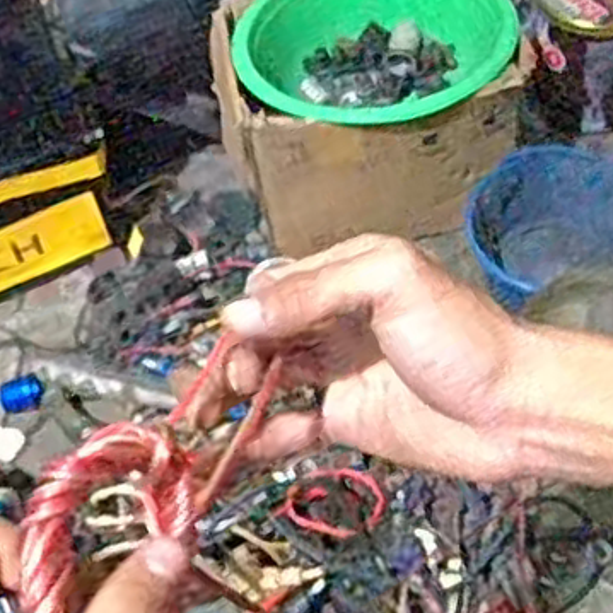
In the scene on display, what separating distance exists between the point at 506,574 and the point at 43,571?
57.5cm

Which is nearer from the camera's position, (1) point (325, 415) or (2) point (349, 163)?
(1) point (325, 415)

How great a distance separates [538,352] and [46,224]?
0.808 metres

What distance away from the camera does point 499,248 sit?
1.051 m

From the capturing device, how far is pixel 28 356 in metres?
1.032

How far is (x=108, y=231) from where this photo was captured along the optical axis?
108.0cm

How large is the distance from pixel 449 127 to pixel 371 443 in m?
0.597

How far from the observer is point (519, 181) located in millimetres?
1044

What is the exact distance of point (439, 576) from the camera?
0.812 m

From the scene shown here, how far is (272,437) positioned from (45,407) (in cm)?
64.3

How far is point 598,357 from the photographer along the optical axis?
0.332 m

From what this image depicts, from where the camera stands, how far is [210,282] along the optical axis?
1.039m

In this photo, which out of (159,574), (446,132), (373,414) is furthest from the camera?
(446,132)

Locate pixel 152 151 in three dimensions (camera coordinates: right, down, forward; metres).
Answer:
(-0.160, -0.166, 1.073)

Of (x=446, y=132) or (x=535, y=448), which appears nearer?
(x=535, y=448)

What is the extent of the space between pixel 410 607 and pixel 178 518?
494 mm

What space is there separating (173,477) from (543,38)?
0.882 m

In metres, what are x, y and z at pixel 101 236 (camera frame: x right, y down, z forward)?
(-0.211, -0.076, 1.083)

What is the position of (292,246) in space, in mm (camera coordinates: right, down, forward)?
(-12, -63, 1038)

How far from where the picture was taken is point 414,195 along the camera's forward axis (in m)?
1.007

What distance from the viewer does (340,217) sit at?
101.4cm

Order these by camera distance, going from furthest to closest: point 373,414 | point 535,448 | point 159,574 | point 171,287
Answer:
point 171,287 > point 373,414 > point 535,448 > point 159,574

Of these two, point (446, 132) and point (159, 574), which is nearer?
point (159, 574)
